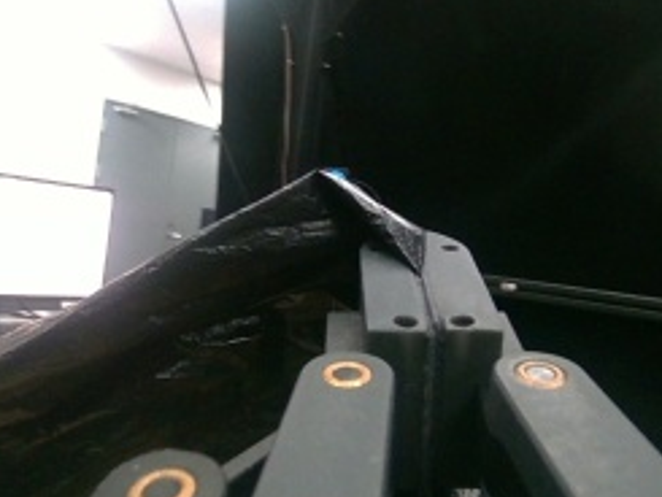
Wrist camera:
Which sits closer to the camera, the point at (425, 160) or the point at (144, 90), in this frame? Answer in a sentence.
Pretty sure it's the point at (425, 160).
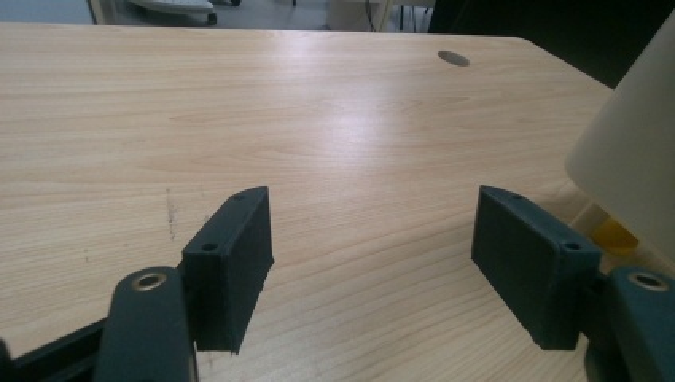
Which sits closer to the camera, the point at (378, 250) or the bin at (629, 152), in this frame? Answer in a sentence.
Pretty sure it's the bin at (629, 152).
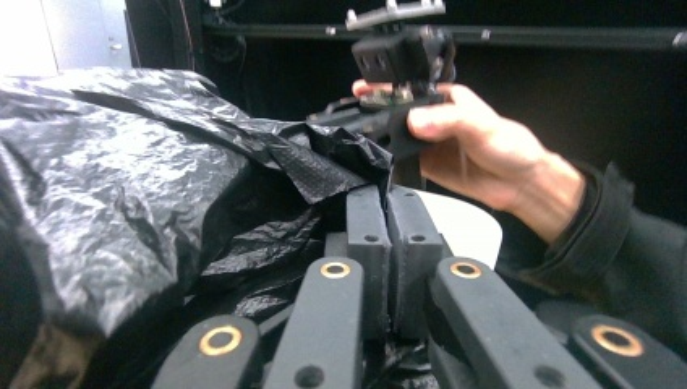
Which sits closer to the camera, the point at (452, 106) or the point at (582, 42), in this frame? Answer in a sentence.
Pretty sure it's the point at (452, 106).
